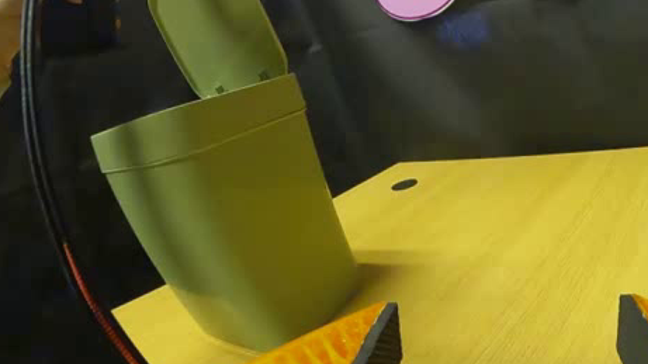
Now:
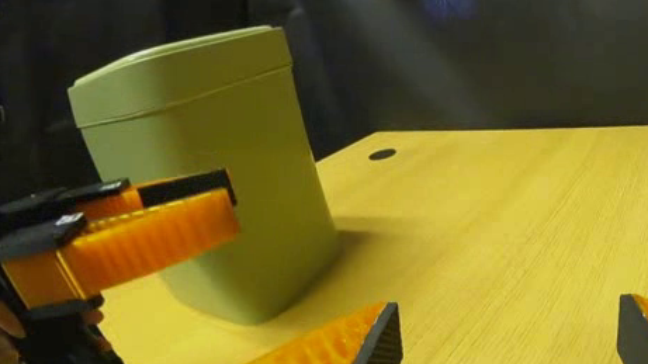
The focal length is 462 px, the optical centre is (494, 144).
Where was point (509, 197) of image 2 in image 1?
[526, 221]
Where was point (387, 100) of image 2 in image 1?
[407, 132]
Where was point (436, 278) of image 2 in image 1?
[455, 303]
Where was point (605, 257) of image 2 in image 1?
[616, 276]
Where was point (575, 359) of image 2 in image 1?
out of view
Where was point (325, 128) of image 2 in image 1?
[346, 162]
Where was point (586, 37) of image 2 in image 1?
[596, 61]
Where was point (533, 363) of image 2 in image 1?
out of view
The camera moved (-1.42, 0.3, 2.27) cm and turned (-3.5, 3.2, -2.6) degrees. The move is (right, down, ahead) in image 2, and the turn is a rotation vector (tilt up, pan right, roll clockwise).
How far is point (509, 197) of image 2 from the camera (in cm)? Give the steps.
In image 1: (526, 221)
Lens distortion: too large to triangulate
Depth by eye ~ 53.3 cm
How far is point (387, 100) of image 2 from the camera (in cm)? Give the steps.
In image 1: (407, 132)
Lens distortion: too large to triangulate
Depth by eye ~ 98.5 cm
